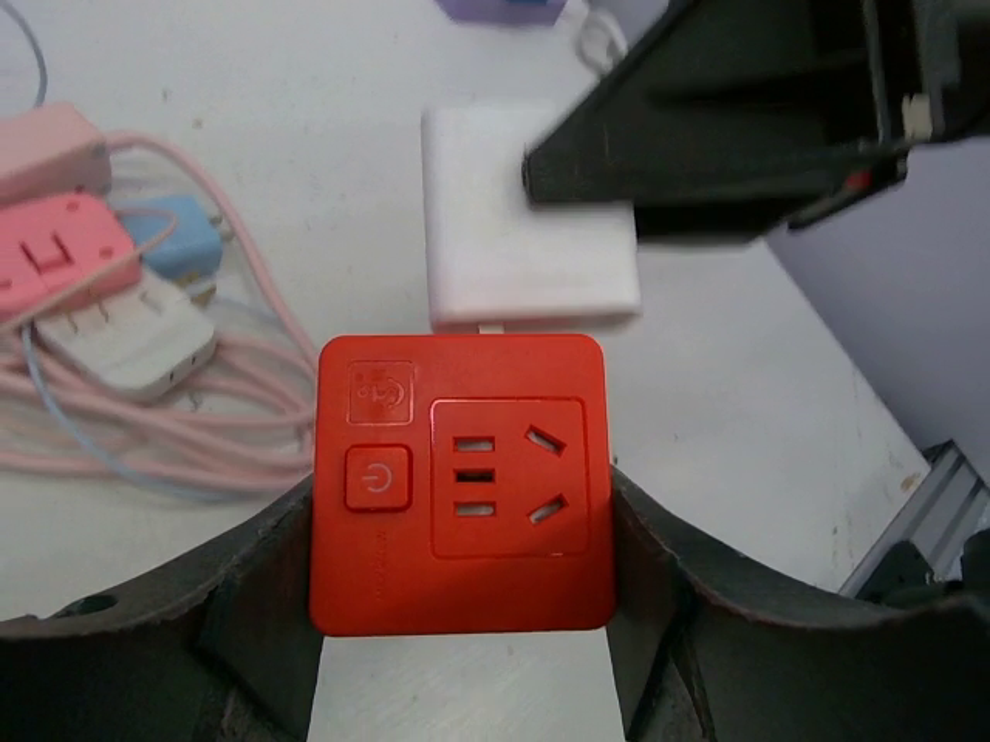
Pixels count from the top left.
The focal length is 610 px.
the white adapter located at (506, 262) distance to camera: 14.5 cm
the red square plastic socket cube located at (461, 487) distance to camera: 11.4 cm
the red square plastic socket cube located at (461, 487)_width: 5.7 cm
